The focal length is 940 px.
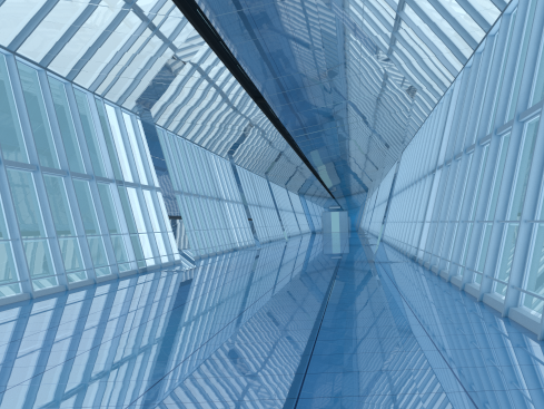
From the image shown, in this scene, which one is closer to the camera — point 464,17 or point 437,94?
point 464,17

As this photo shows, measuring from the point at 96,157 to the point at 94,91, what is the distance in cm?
1550

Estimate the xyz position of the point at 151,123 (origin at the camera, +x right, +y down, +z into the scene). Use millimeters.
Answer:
(-3357, -2269, 26995)

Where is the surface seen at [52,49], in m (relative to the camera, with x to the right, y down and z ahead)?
(-4.01, -2.79, 17.44)

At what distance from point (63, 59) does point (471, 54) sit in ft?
28.4

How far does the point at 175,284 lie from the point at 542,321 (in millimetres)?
11482

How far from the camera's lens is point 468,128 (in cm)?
1828

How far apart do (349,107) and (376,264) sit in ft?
13.6

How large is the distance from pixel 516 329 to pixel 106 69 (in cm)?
1212

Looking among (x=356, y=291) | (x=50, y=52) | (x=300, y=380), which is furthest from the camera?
(x=50, y=52)

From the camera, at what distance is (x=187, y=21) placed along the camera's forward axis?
1220 centimetres

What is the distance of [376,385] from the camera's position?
653 cm

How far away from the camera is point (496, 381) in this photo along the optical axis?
6.41m

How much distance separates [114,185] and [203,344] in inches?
638

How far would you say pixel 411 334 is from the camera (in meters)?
9.15

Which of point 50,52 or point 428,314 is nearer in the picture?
point 428,314

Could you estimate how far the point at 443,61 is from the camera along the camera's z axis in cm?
2072

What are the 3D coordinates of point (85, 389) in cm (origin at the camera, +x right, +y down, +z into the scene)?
(-123, 116, 697)

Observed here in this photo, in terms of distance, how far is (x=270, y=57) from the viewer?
15.6 meters

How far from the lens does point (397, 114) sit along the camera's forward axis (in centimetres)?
3011

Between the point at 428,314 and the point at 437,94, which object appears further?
the point at 437,94

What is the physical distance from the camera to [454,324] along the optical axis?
9.80 m

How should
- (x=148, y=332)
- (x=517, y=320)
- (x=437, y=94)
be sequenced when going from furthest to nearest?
(x=437, y=94) > (x=148, y=332) > (x=517, y=320)
